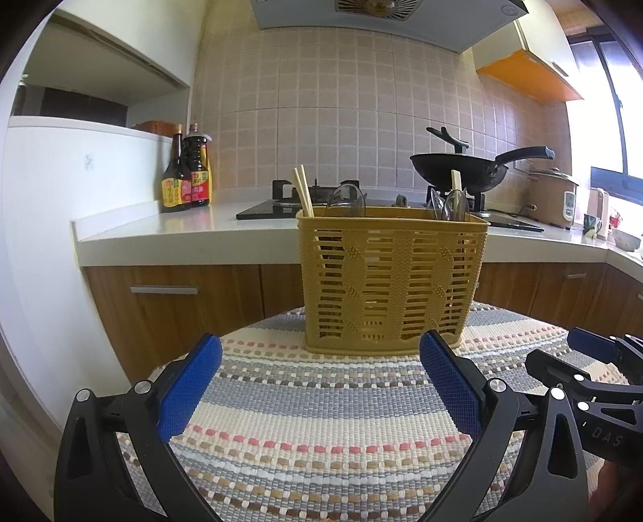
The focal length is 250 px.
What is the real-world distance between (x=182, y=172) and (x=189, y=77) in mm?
478

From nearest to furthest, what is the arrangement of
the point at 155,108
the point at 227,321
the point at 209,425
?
the point at 209,425 < the point at 227,321 < the point at 155,108

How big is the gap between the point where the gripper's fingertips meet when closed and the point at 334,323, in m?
0.116

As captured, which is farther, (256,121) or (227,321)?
(256,121)

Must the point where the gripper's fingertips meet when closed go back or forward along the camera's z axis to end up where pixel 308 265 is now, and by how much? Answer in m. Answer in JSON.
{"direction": "forward", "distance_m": 0.095}

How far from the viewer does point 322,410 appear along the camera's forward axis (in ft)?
0.609

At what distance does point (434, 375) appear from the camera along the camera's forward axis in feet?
0.305

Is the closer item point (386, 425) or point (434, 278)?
point (386, 425)

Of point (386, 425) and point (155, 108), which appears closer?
point (386, 425)

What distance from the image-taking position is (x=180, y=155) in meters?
0.606

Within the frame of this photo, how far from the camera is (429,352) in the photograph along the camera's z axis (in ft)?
0.333

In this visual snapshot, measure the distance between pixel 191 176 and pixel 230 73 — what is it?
0.486m

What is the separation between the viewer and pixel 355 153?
0.850 m

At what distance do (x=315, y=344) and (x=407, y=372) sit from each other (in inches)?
4.04

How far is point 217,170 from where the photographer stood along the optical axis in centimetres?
83.7

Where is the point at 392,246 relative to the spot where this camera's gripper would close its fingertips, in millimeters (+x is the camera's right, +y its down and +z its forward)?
(62, -52, 77)

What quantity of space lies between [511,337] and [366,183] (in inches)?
30.24

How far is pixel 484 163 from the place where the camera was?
1.587 ft

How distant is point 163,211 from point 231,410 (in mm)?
678

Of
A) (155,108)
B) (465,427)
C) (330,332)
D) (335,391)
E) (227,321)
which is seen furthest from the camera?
(155,108)

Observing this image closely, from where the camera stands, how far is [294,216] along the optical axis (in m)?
0.418

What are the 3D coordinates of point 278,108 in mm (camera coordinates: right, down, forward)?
(-161, -591, 775)

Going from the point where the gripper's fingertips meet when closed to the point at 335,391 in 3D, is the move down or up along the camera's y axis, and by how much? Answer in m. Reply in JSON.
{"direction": "down", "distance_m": 0.080}

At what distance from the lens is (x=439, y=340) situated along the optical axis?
0.097m

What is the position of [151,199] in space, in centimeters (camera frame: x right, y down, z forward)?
(-51.3, -20.1, 59.4)

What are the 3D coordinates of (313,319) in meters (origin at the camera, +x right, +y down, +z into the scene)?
(-0.008, 0.054, 0.247)

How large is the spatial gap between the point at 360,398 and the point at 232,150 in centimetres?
91.3
